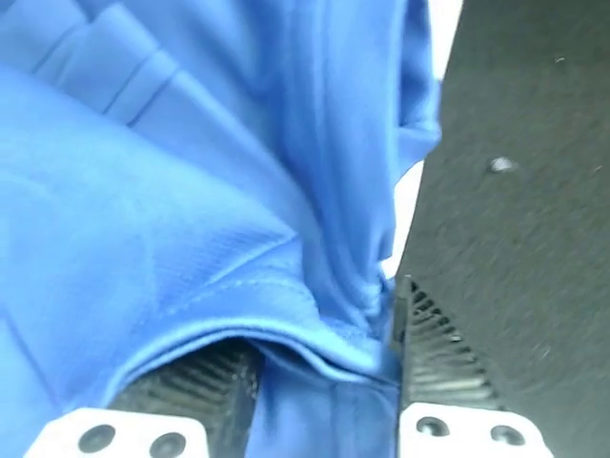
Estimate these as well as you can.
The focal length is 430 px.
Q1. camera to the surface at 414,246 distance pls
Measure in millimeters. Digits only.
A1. 182

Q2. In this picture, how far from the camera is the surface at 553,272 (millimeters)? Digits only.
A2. 193

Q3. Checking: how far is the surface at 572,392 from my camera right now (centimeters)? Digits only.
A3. 19.3

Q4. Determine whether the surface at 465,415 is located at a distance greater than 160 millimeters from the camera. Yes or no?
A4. No

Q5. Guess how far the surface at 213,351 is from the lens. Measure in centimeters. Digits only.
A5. 9.7

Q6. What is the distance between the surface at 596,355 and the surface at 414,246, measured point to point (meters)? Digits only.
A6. 0.101

